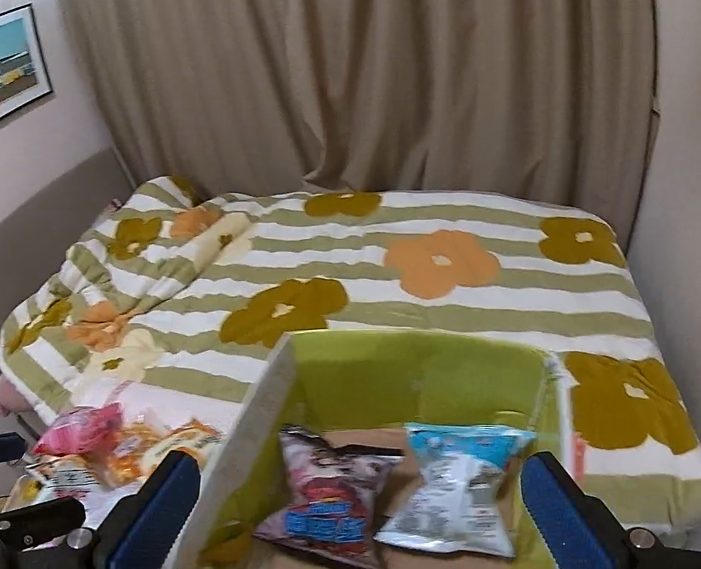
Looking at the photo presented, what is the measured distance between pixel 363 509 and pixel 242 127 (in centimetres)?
146.1

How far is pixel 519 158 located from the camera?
1.212m

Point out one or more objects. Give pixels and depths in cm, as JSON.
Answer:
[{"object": "dark packet", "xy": [332, 497], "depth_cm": 26.9}, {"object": "blue-white packet", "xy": [457, 491], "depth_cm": 27.1}, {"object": "box", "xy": [257, 419], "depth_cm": 30.3}]

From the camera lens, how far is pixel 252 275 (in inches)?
39.79

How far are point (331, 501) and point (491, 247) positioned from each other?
83.0 cm

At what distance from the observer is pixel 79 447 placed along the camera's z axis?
36.7 cm

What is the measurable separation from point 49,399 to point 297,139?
3.967 feet

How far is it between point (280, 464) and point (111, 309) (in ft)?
2.989

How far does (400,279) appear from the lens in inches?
35.30

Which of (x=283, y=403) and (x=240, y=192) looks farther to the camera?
(x=240, y=192)

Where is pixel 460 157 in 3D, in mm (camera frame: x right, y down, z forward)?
(382, -462, 1268)

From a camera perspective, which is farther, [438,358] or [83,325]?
[83,325]

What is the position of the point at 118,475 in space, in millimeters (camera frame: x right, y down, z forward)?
(-279, 213, 350)

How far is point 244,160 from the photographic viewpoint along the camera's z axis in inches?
58.67

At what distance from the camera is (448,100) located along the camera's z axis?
114.6 centimetres

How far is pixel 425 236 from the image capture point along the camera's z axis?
3.369 ft

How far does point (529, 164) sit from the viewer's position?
3.997 feet

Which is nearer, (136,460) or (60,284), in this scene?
(136,460)
